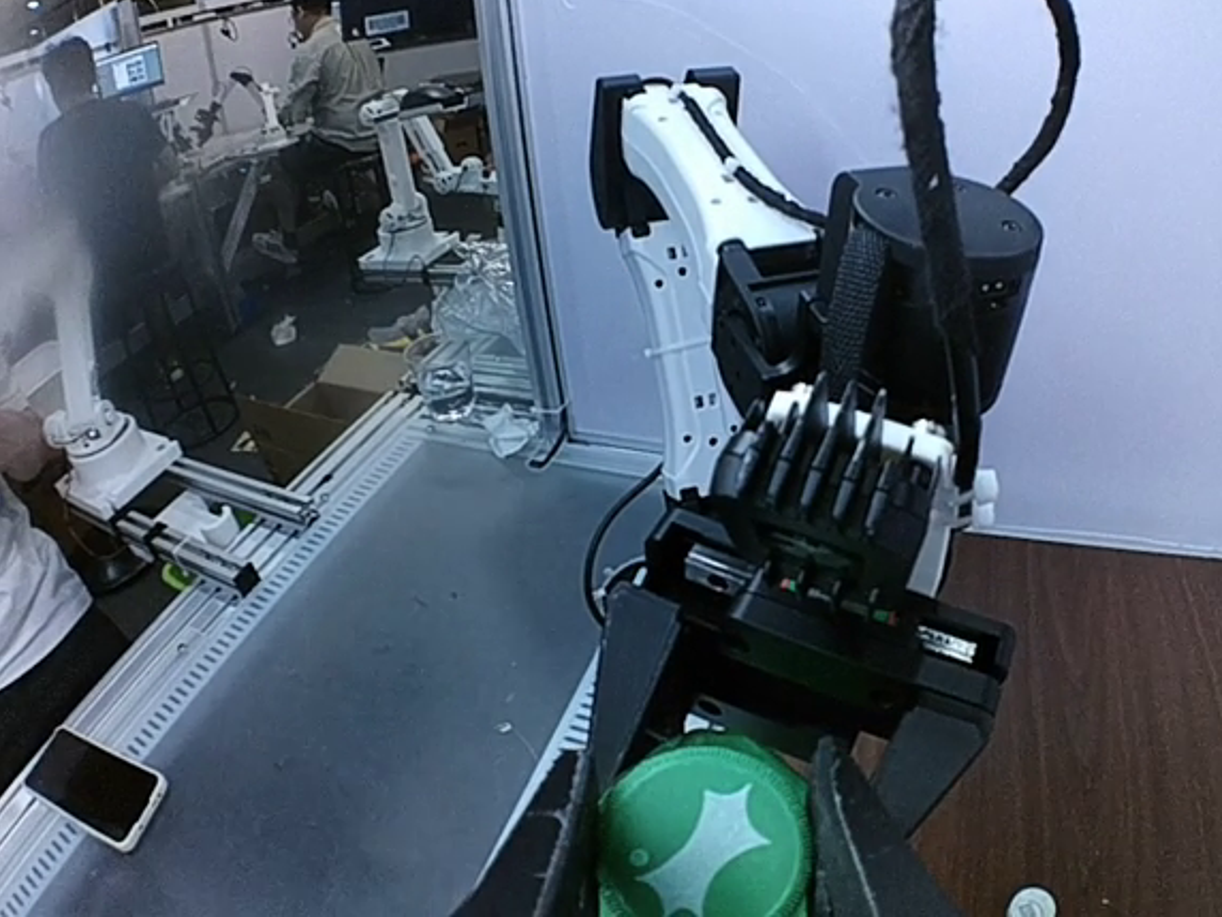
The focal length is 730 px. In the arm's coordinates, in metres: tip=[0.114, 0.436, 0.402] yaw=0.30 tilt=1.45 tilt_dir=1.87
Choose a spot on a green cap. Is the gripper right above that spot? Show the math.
Green cap: pixel (706, 832)
Where the gripper would land: (701, 788)
Offset right in the image ~ 0.000 m
Offset up in the image ~ -0.009 m
Image right, in the arm's axes = (cos(yaw), sin(yaw)) = (cos(0.30), sin(0.30)) = (0.955, 0.296)
Image up, in the arm's axes = (-sin(yaw), cos(yaw)) = (-0.296, 0.955)
Move = offset right * image right + offset up * image up = 0.000 * (0.955, 0.296) + (-0.009) * (-0.296, 0.955) = (0.003, -0.009) m
New position = tip + move = (0.114, 0.436) + (0.003, -0.009) = (0.117, 0.427) m
Length of the move = sqrt(0.003**2 + (-0.009)**2) = 0.009 m
Lined up (within 0.02 m)? 0.009 < 0.02, so yes
